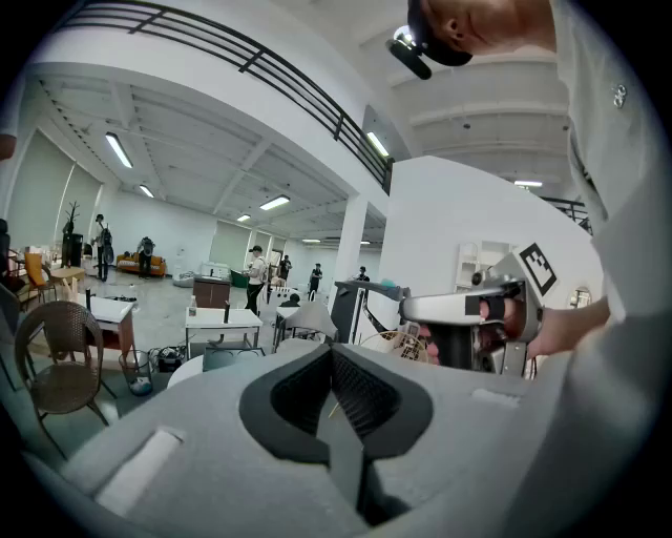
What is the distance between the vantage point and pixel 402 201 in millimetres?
2765

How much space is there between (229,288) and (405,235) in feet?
12.464

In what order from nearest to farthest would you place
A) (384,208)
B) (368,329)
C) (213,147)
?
(368,329) → (213,147) → (384,208)

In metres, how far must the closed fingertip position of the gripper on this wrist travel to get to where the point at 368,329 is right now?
1.508

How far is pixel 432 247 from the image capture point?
2275mm

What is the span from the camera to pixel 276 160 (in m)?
2.114

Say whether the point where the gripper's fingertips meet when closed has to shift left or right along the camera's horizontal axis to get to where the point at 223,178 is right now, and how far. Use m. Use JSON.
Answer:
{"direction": "left", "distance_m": 2.339}

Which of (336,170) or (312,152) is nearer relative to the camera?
(312,152)

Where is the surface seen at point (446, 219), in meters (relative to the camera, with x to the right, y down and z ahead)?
(1.831, -0.754, 2.154)

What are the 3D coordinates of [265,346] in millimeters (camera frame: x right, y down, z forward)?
(-1100, 1320, 2339)

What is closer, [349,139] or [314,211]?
[349,139]

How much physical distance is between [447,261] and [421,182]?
1559mm

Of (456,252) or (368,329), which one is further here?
(456,252)

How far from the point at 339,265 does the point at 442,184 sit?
2289 millimetres

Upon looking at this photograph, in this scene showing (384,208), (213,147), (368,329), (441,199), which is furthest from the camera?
(384,208)

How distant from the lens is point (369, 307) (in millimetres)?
1508

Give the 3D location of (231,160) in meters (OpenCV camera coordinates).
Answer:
(-1.665, -1.762, 2.081)

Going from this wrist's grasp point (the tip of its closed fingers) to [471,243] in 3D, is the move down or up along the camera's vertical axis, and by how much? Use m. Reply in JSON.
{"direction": "up", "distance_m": 0.375}

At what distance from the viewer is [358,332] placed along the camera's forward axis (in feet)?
4.846

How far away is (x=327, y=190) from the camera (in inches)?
115.33

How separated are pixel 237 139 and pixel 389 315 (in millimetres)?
2877

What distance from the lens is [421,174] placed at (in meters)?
2.538

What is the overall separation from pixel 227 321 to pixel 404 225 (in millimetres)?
2952

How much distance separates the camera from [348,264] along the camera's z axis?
224.0cm

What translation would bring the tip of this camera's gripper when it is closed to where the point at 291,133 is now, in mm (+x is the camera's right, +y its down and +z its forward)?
(-433, -1443, 1242)

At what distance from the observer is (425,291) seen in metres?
2.235

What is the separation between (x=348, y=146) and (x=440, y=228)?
1.975 meters
